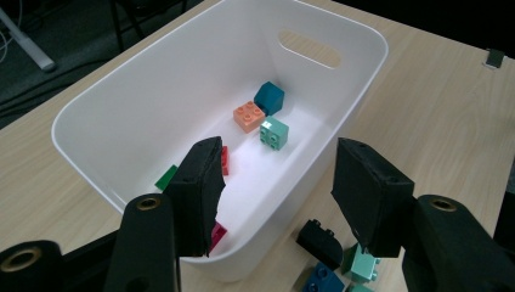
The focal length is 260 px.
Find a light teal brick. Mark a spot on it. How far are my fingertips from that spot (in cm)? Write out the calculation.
Where the fingertips would meet: at (279, 163), depth ≈ 11.4 cm
Light teal brick: at (275, 133), depth ≈ 32.1 cm
Forward = object depth - fingertip depth = 32.1 - 11.4 = 20.7 cm
Right of the fingertips ≈ 1.2 cm
Down from the fingertips ≈ -2.3 cm
Total distance = sqrt(forward^2 + right^2 + down^2) = sqrt(20.7^2 + 1.2^2 + (-2.3)^2) = 20.9 cm
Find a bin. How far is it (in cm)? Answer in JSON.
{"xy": [151, 91], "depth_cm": 26.7}
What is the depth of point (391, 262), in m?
0.27
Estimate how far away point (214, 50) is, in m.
0.31
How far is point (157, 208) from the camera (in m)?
0.06
